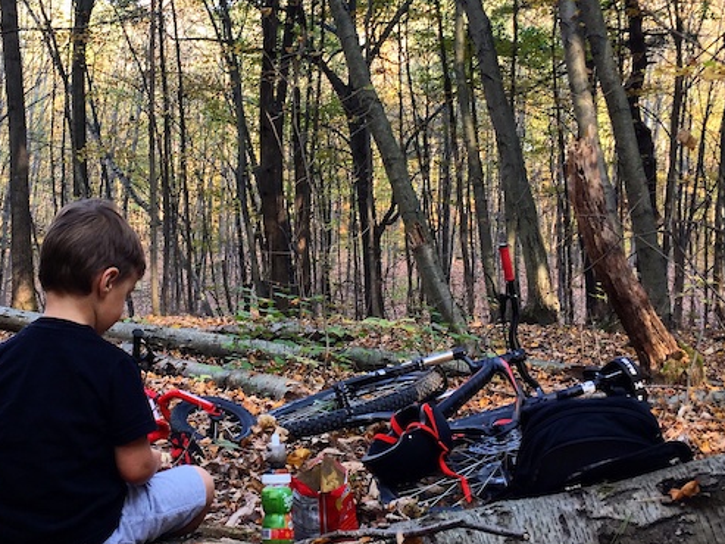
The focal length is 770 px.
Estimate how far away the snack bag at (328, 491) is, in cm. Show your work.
Opposite edges: (323, 454), (323, 534)
Actual size ≈ 31.4 cm
Size in pixels = 534 - 454 = 80 px
Depth = focal length × actual size / size in pixels = 770 × 31.4 / 80 = 302.2 cm
